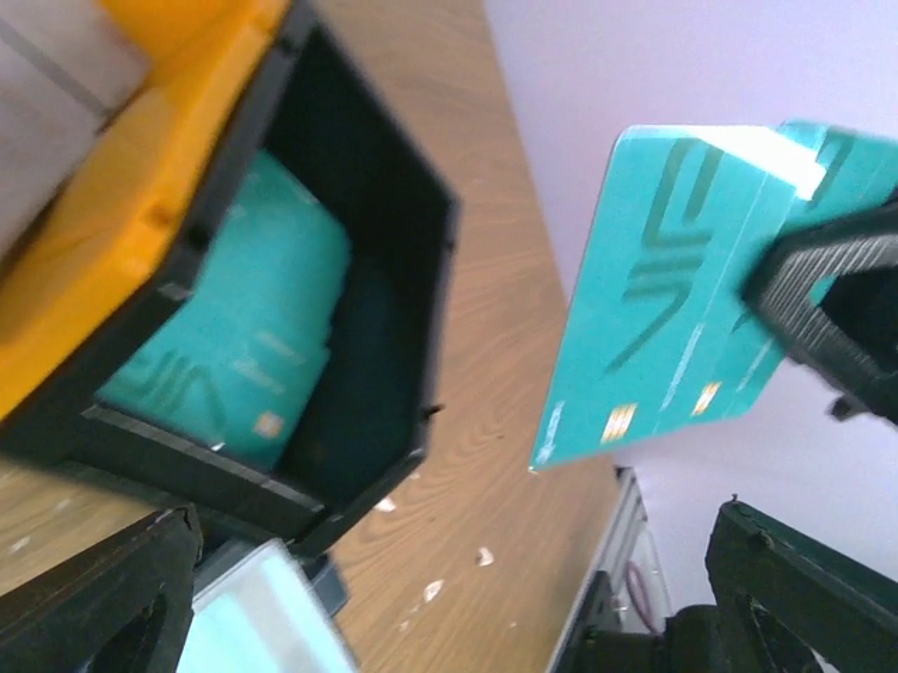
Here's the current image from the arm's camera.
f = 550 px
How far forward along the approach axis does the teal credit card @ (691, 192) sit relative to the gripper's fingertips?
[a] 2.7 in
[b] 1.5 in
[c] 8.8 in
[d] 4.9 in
b
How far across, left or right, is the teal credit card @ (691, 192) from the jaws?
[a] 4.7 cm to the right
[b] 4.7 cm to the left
a
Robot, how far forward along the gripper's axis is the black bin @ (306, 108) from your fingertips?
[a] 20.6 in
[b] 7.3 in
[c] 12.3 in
b
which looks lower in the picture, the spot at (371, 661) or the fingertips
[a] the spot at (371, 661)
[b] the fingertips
a
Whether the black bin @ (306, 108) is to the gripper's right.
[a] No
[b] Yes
a
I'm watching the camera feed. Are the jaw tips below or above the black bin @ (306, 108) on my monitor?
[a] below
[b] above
a
